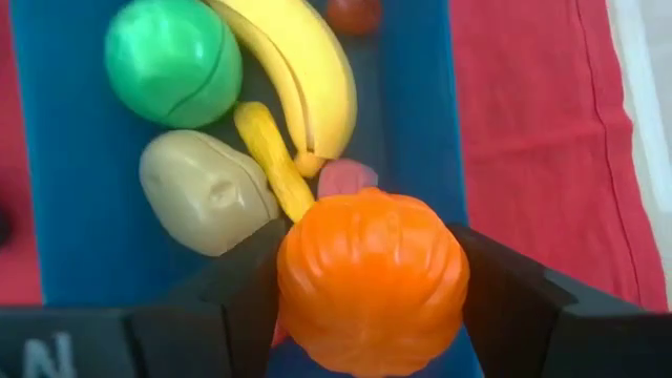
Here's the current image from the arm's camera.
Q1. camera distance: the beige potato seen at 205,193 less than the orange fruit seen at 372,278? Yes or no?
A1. No

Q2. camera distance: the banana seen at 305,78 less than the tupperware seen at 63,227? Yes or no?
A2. No

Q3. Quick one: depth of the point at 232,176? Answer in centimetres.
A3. Roughly 13.3 cm from the viewpoint.

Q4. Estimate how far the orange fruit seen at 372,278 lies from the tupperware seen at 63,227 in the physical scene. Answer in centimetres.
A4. approx 9.2 cm

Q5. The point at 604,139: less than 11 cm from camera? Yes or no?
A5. No

